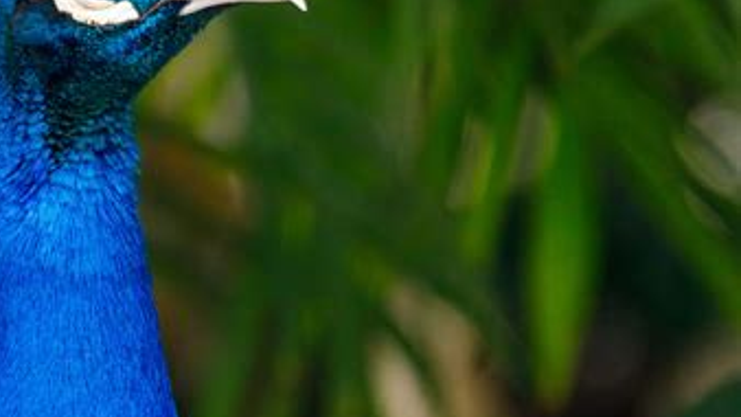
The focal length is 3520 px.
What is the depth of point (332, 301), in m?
2.195
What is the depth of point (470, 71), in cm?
220.8
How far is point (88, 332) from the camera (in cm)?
153.2
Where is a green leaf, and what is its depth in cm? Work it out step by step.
Pixel: (562, 264)
Opposite edges: (551, 407), (571, 115)
Span in pixels = sqrt((571 - 551)^2 + (407 - 115)^2) = 293 px
Real span: about 18.0 cm
Depth = focal length * real span / span in pixels = 3520 * 18.0 / 293 = 216.2 cm
